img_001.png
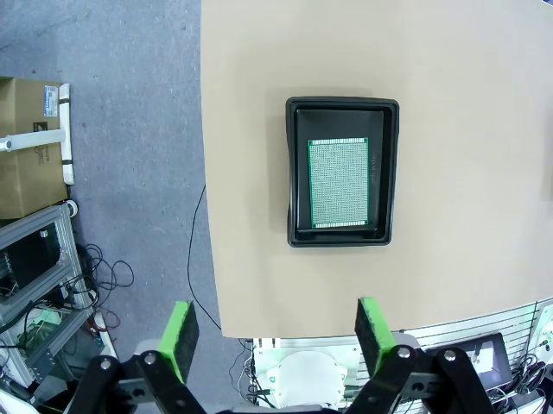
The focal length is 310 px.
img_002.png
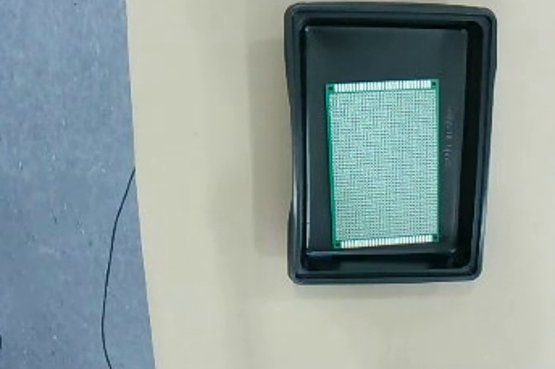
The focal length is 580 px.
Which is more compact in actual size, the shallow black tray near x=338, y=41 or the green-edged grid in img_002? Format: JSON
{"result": "green-edged grid"}
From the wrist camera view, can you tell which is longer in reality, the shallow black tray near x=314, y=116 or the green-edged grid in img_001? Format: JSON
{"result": "shallow black tray"}
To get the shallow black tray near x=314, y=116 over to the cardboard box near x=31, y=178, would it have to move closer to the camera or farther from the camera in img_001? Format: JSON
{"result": "farther"}
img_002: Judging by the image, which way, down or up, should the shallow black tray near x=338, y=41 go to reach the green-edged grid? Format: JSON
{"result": "down"}
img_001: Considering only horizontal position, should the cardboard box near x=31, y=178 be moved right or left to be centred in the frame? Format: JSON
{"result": "right"}
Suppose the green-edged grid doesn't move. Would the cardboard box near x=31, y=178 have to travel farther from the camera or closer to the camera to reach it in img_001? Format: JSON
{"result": "closer"}
